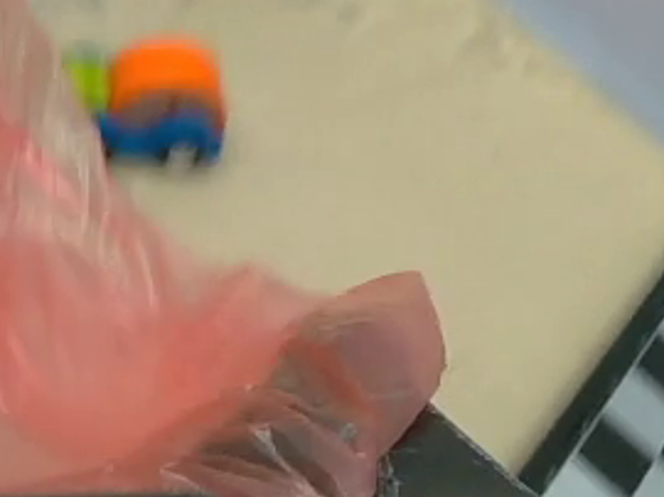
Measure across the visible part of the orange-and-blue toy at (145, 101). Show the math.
Real span ~ 6.1 cm
Opposite edges: (145, 40), (145, 158)
Apparent span = 158 - 40 = 118 px
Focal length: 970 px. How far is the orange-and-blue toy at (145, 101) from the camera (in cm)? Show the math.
Depth = focal length * real span / apparent span = 970 * 6.1 / 118 = 50.1 cm
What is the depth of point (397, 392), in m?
0.109
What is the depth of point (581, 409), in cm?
49.9
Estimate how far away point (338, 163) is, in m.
0.564
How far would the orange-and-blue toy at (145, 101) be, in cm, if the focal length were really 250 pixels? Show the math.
Depth = focal length * real span / apparent span = 250 * 6.1 / 118 = 12.9 cm
